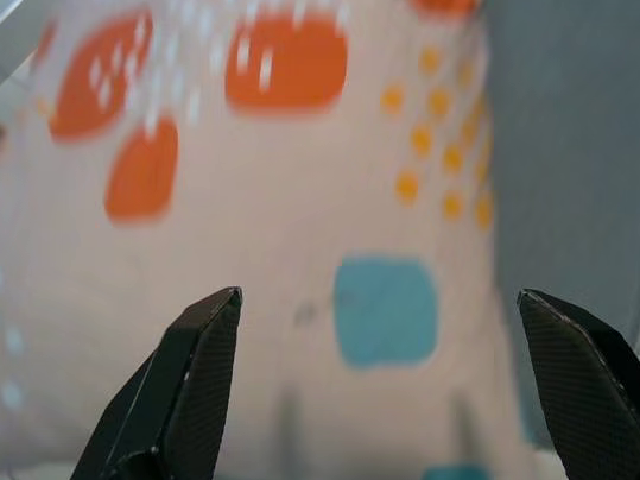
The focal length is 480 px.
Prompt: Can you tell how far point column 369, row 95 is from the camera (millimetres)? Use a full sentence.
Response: The distance between the lens and point column 369, row 95 is 225 mm.

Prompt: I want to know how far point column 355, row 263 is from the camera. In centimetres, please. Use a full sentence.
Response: The camera is separated from point column 355, row 263 by 20.9 cm.

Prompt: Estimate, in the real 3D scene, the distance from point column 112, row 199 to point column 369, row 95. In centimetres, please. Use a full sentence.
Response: A straight line from point column 112, row 199 to point column 369, row 95 would be 13.2 cm long.

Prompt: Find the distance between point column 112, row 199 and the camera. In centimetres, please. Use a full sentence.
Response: The distance from the camera to point column 112, row 199 is 23.2 cm.

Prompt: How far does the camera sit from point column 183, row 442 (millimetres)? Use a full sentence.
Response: From where the picture was taken, point column 183, row 442 is about 76 mm away.

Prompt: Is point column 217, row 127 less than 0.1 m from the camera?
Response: No.

